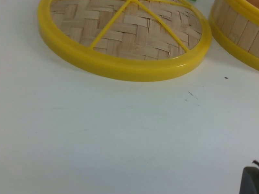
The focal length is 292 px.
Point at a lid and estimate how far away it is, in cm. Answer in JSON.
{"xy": [130, 33], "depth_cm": 33.6}
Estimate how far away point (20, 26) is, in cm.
35.6
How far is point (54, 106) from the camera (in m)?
0.28
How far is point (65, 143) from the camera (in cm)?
24.8
